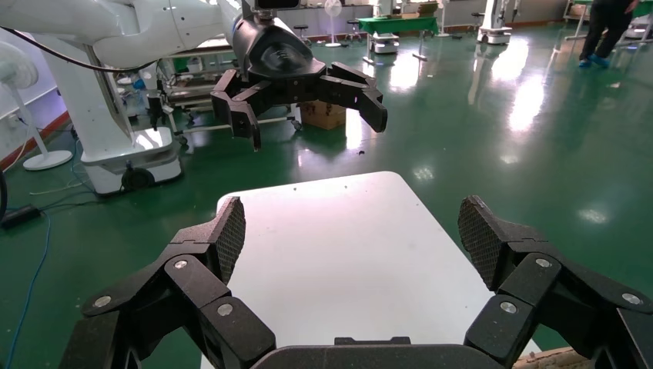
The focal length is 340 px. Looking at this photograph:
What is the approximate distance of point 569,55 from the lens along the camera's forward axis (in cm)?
491.2

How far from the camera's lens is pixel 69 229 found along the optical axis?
74.36 inches

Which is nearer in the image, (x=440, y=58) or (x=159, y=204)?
(x=159, y=204)

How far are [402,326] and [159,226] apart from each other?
169.0 centimetres

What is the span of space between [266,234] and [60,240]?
164.0 cm

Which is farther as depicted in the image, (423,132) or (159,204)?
(423,132)

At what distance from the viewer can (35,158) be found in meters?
2.604

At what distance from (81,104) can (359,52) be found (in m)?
4.460

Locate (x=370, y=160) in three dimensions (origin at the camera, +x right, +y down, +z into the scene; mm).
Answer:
(305, -207, 2489)

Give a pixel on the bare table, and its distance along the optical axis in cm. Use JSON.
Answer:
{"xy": [346, 247], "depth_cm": 79.8}

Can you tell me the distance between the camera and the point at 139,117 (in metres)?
3.152

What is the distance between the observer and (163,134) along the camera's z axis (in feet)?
7.628

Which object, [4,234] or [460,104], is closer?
[4,234]

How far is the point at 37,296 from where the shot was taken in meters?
1.500

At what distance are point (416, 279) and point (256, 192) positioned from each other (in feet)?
1.751

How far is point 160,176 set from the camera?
225.1 cm

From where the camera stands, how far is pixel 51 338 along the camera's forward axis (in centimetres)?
132.3

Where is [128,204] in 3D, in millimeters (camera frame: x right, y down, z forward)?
(-1248, 104, 2077)
